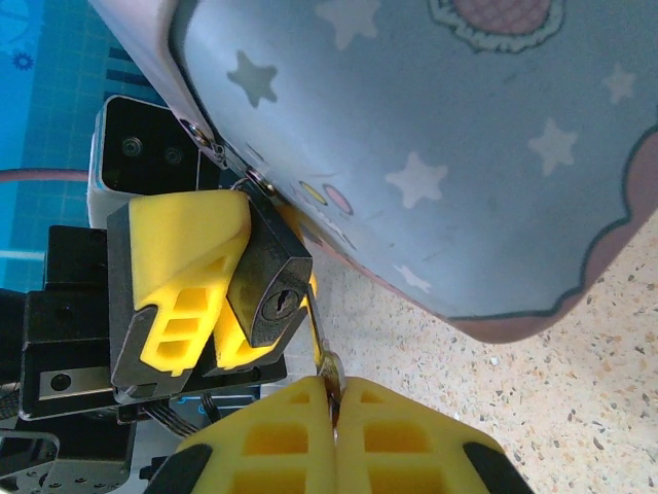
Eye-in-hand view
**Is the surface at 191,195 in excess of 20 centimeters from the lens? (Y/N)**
N

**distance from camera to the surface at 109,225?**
12.7 centimeters.

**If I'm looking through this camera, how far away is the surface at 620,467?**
12.7 centimeters or so.

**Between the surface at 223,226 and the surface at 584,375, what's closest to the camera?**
The surface at 223,226 sits closer.

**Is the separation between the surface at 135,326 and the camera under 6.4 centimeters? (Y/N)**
N

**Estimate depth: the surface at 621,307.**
Approximately 13.1 centimeters.

